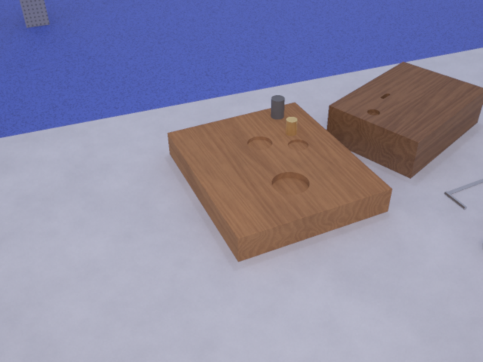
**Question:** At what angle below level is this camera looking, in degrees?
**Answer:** 37 degrees

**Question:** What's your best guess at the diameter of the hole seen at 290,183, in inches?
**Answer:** 1.7 inches

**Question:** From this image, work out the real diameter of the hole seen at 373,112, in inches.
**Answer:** 0.6 inches

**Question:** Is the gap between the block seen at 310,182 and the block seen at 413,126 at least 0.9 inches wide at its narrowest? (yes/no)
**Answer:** no

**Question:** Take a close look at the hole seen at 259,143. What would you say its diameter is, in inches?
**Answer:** 1.2 inches

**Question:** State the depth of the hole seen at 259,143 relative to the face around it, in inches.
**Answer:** 0.2 inches

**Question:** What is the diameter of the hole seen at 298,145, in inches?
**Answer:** 1.0 inches

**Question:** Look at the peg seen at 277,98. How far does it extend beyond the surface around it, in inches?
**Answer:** 1.1 inches

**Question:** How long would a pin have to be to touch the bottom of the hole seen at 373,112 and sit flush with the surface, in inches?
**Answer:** 0.2 inches

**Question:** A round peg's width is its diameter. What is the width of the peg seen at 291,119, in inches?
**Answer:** 0.5 inches

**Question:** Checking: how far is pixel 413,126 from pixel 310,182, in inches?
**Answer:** 6.2 inches

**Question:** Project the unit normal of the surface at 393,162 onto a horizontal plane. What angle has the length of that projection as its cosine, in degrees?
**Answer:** 0 degrees

